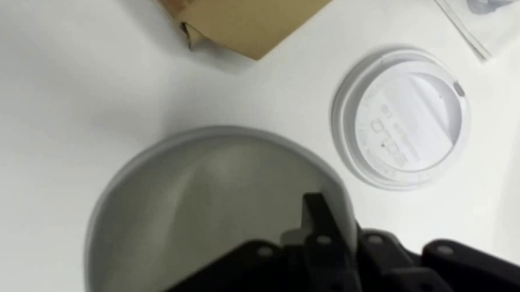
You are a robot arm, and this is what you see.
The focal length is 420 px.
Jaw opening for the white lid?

about 8.3 cm

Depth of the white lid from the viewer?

about 26.4 cm

